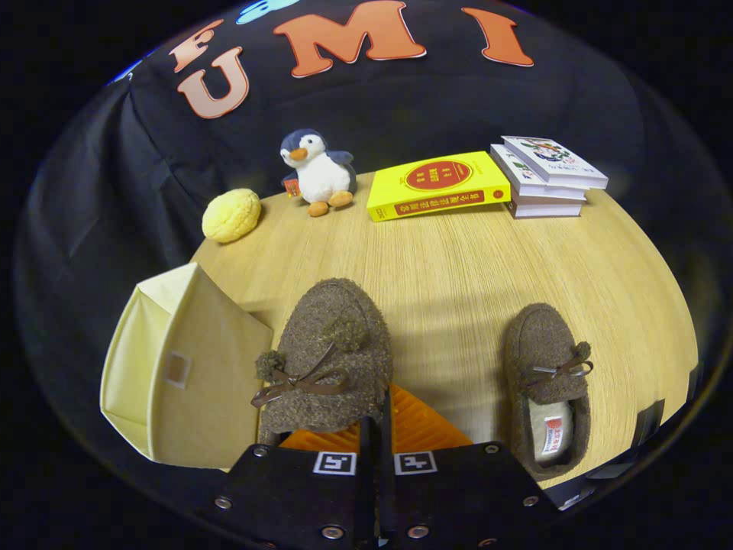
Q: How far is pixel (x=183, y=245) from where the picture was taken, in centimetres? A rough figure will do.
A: 84 centimetres.
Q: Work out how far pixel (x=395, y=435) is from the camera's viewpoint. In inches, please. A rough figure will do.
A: 3 inches.
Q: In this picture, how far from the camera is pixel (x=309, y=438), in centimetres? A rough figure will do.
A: 8 centimetres.
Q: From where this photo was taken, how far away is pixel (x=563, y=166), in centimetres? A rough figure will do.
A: 32 centimetres.
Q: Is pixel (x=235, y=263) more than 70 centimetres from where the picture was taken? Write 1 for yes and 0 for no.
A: 0
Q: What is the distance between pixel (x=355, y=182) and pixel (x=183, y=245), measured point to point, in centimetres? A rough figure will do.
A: 80 centimetres.
